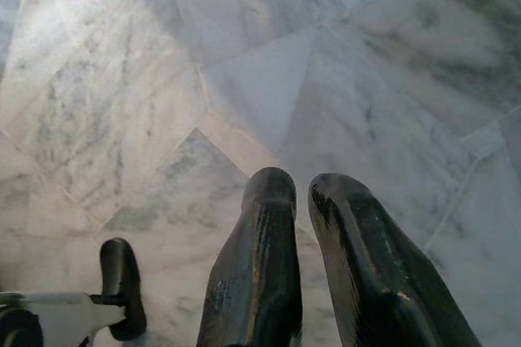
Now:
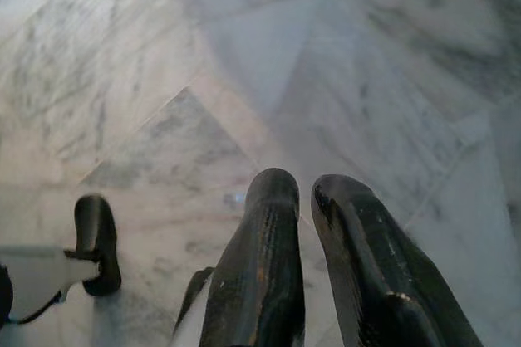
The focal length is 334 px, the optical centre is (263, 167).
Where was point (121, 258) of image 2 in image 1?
[145, 300]
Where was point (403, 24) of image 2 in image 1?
[400, 46]
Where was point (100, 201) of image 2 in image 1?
[123, 244]
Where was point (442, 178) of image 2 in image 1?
[459, 193]
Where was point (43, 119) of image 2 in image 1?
[66, 170]
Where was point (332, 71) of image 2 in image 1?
[335, 99]
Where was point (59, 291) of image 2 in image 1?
[86, 337]
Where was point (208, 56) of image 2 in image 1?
[215, 97]
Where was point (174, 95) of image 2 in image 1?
[185, 137]
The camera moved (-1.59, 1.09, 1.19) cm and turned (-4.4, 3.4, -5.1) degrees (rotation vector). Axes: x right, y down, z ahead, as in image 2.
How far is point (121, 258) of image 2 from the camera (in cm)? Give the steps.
Same point in image 1: (145, 300)
Lens distortion: small
Corrected for the turn = (145, 300) rotated by (4.4, -3.4, 5.1) degrees = (115, 262)
Disparity in x = 115 - 121 = -6 px, too small to triangulate
Depth by eye ≈ 64.3 cm
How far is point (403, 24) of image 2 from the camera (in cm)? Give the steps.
Same point in image 1: (400, 46)
Lens distortion: small
Corrected for the turn = (400, 46) rotated by (4.4, -3.4, 5.1) degrees = (392, 31)
Disparity in x = 392 - 403 = -11 px
Pixels from centre = 392 - 263 = 129 px
Depth = (focal length × move right - pixels from centre × move ahead) / disparity = (334 × (-1.59) - 129 × 1.19) / (-11) = (-531.06 - 153.51) / (-11) = -684.57 / (-11) = 62.2 cm
